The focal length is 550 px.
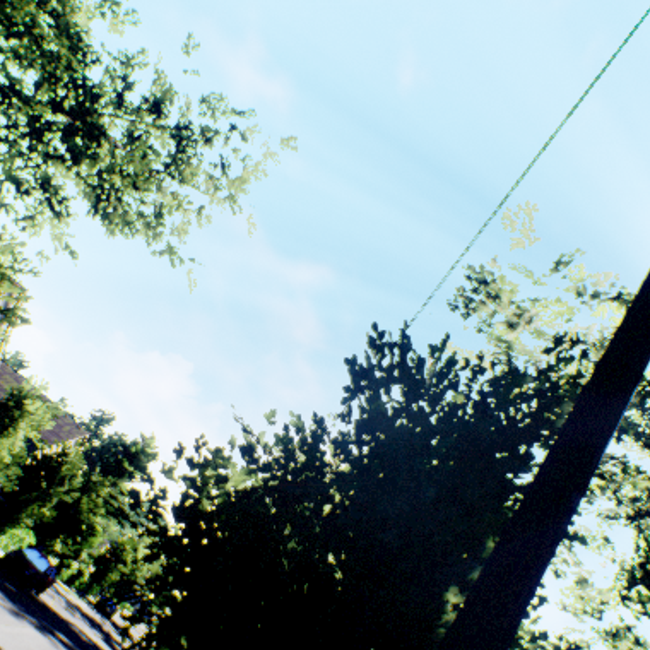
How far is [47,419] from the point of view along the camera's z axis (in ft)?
61.8

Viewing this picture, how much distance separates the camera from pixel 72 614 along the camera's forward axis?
30.8 metres

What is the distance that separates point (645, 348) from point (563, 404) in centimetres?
198

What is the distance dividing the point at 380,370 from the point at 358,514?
45.3 inches

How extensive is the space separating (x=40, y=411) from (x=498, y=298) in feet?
52.6

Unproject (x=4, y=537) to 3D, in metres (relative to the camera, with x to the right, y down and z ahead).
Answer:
(-18.85, 12.65, 29.58)

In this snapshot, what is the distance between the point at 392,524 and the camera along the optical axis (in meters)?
3.84

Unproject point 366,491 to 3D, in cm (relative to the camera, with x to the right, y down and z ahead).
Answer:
(33, 138, 428)

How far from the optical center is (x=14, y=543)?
31.9 m

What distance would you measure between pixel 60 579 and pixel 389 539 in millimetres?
52142

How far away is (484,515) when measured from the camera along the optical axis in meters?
4.02

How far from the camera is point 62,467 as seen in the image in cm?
2500

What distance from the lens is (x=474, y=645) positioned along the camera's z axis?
6.23 feet

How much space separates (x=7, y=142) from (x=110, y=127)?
7.86 m

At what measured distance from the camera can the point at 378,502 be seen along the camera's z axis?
403 cm

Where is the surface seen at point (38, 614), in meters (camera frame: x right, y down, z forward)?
(-12.28, 12.51, 21.22)

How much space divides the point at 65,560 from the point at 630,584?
4863 centimetres

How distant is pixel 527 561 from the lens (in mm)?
2111
